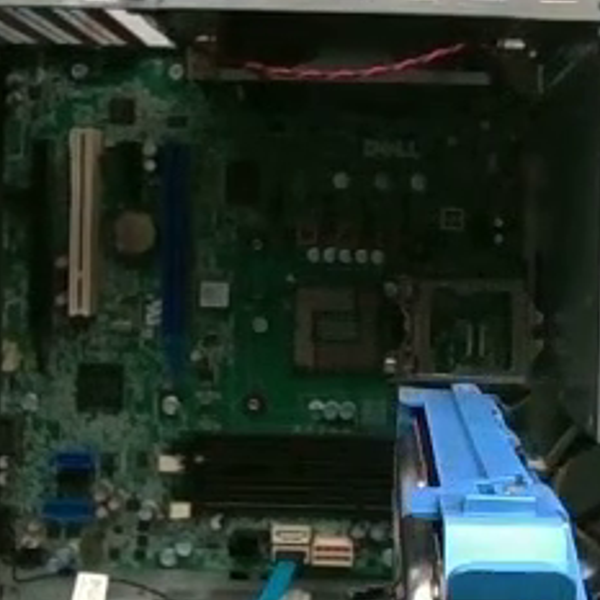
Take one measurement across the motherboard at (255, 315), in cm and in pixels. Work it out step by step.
Real span: about 24.4 cm
Endpoints: (4, 311), (532, 321)
Span in pixels = sqrt((532 - 4)^2 + (321 - 311)^2) = 528 px
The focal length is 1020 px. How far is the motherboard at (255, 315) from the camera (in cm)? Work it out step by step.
Distance = focal length * real span / span in pixels = 1020 * 24.4 / 528 = 47.1 cm
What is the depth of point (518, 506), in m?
0.159
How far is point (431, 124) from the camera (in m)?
0.474
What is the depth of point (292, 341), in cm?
47.7
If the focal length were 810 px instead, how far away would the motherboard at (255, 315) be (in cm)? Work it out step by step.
Distance = focal length * real span / span in pixels = 810 * 24.4 / 528 = 37.4 cm
